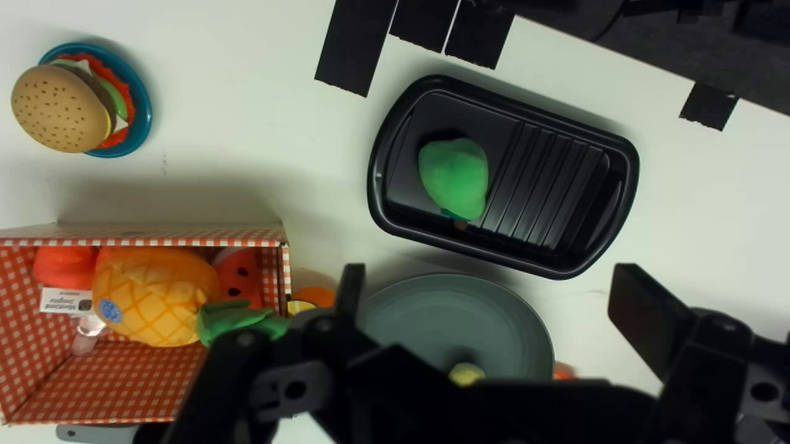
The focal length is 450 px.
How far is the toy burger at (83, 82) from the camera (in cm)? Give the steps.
True size ≈ 9.2 cm
Opposite edges: (75, 152), (88, 44)
Apparent size = √((88 - 75)² + (152 - 44)²) = 109 px
Distance = focal length × true size / apparent size = 450 × 9.2 / 109 = 38.0 cm
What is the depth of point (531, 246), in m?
0.48
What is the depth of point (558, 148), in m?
0.44
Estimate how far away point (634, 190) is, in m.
0.43
